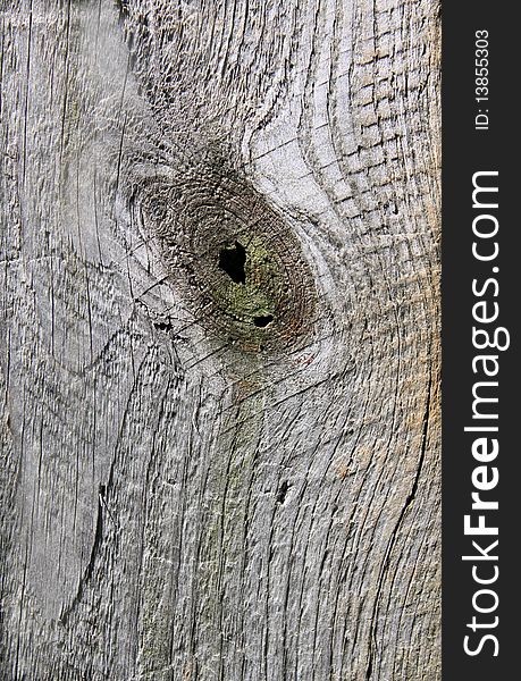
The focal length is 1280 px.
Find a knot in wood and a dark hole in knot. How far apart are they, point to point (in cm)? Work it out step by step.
Knot in wood: at (232, 259), depth ≈ 32.7 cm
Dark hole in knot: at (234, 262), depth ≈ 32.8 cm
Offset in the image plane ≈ 0.1 cm
Depth offset = 32.8 − 32.7 = 0.1 cm
Total distance = √(offset in the image plane² + depth offset²) = √(0.1² + 0.1²) = 0.1 cm
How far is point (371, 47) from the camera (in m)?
0.323
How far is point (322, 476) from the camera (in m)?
0.332
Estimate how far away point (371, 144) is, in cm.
32.4
